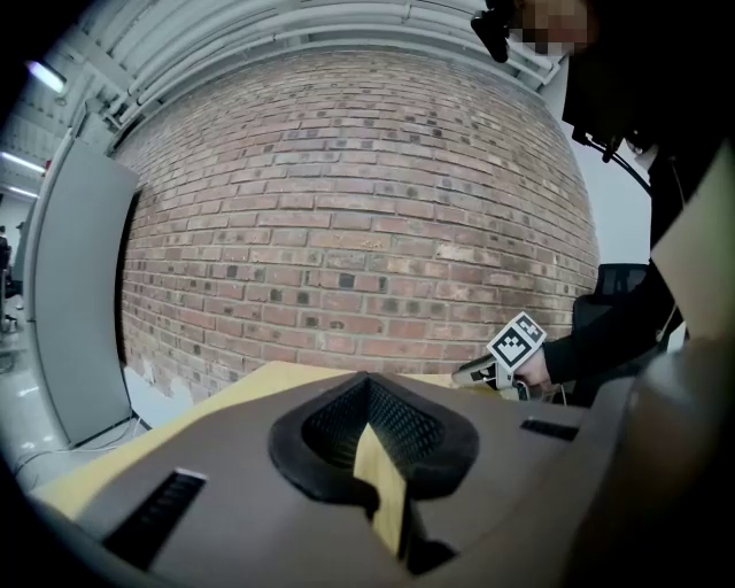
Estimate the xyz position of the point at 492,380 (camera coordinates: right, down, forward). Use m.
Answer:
(0.249, 0.176, 0.275)

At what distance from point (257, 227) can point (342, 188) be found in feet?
0.972

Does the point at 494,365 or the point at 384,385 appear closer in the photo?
the point at 384,385

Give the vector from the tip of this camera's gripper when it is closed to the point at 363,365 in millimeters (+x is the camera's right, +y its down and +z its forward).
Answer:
(-14, 161, 368)

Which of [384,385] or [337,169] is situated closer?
[384,385]

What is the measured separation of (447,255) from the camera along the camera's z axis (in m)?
0.485

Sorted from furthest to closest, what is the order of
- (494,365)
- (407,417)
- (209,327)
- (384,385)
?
(209,327) > (494,365) > (384,385) > (407,417)

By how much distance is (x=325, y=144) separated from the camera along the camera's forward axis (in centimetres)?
49.0

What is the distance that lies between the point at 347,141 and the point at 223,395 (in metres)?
0.784

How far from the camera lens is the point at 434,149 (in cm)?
49.1

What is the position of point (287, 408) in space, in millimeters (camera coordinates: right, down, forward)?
(-37, 56, 69)

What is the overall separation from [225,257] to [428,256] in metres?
0.652

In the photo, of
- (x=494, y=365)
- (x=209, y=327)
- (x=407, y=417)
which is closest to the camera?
(x=407, y=417)

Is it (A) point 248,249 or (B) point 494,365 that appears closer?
(B) point 494,365

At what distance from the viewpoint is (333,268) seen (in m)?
0.484

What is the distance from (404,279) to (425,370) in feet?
0.915

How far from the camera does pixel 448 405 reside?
0.227 feet

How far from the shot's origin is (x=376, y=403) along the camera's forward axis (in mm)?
95

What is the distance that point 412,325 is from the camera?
48.0 cm

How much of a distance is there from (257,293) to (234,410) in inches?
19.74

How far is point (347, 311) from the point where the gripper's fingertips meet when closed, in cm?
37.6

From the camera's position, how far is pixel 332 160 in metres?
0.488

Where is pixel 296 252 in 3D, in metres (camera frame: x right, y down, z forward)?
(-0.202, -0.117, 0.483)

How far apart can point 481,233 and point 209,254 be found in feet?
3.041

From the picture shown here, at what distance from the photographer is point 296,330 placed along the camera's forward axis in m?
0.480

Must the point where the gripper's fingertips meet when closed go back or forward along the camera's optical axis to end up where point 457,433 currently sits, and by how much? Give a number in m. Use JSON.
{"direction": "back", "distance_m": 0.062}

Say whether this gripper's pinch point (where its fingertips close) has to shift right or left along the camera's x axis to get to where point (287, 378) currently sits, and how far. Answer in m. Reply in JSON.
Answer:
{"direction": "left", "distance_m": 0.192}
